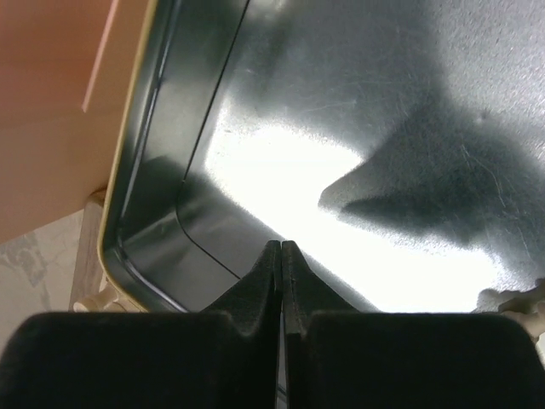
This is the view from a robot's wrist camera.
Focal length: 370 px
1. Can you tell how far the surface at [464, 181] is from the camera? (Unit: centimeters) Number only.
13.4
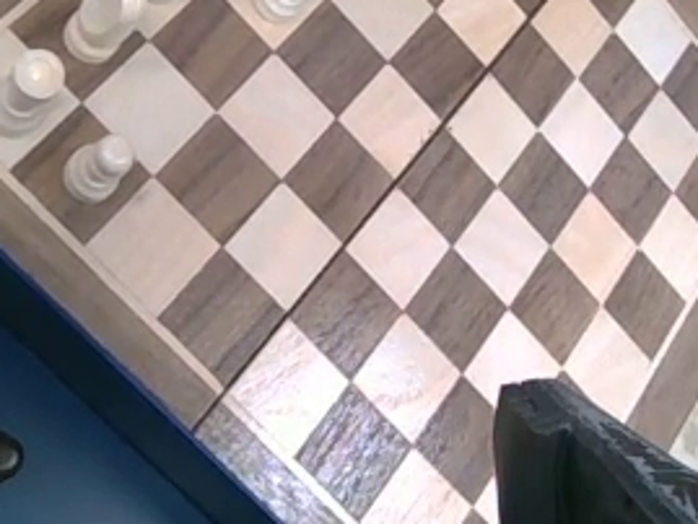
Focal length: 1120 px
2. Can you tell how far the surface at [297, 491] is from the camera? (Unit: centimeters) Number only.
33.3
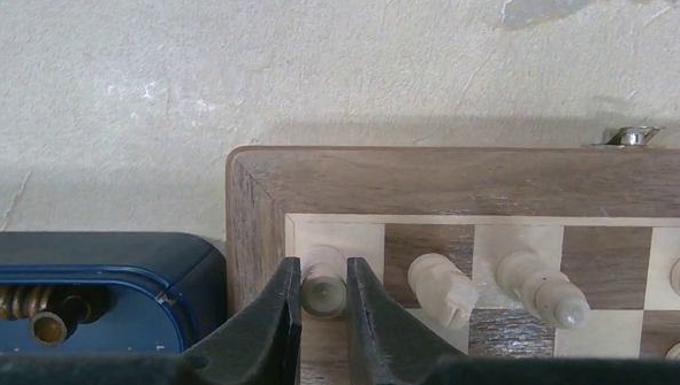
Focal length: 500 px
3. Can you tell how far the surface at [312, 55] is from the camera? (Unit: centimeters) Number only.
18.8
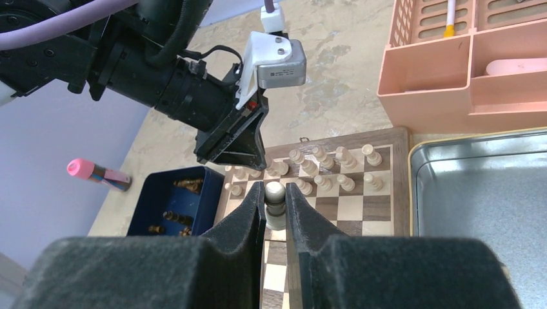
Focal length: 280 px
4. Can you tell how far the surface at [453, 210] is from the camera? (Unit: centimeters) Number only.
29.0
